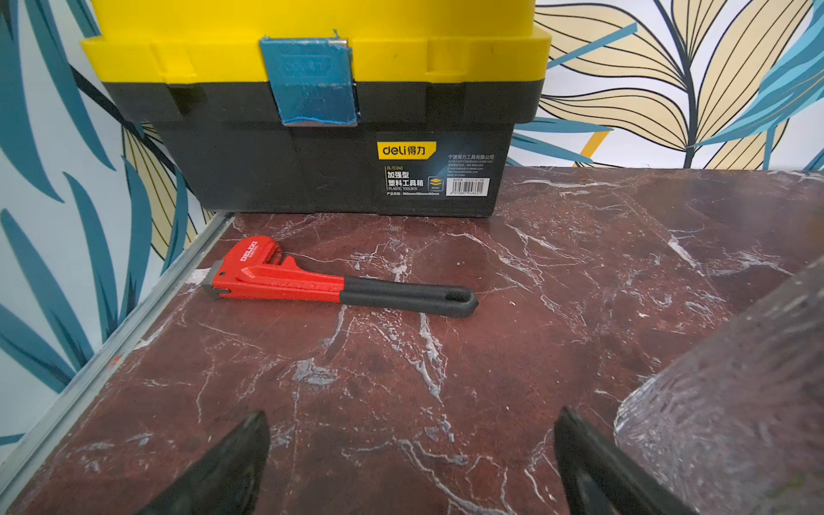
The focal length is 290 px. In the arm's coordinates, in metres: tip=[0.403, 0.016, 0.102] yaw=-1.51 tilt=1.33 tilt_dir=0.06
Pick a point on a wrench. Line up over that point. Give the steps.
Wrench: at (277, 280)
Spot straight below the gripper: (409, 492)
Error right in the image: about -0.112 m
Error up in the image: about 0.132 m
Image right, in the arm's axes = (cos(yaw), sin(yaw)) = (cos(-1.51), sin(-1.51)) = (0.061, -0.998)
Image up, in the arm's axes = (-sin(yaw), cos(yaw)) = (0.998, 0.061)
Move = error right * image right + error up * image up = -0.112 * (0.061, -0.998) + 0.132 * (0.998, 0.061) = (0.125, 0.120) m
Target = tip + move = (0.403, 0.016) + (0.125, 0.120) = (0.528, 0.136) m
Length of the move = sqrt(0.125^2 + 0.120^2) = 0.173 m
Lined up before the move (within 0.02 m)? 0.173 >= 0.02, so no
